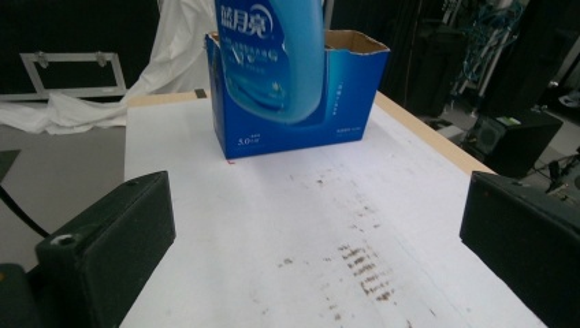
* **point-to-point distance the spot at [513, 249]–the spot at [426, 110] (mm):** 2295
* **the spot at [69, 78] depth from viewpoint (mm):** 1631
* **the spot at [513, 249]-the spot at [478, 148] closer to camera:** spot at [513, 249]
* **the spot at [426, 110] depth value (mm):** 2133
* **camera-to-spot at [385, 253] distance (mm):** 340
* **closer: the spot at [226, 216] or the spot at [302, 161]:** spot at [226, 216]
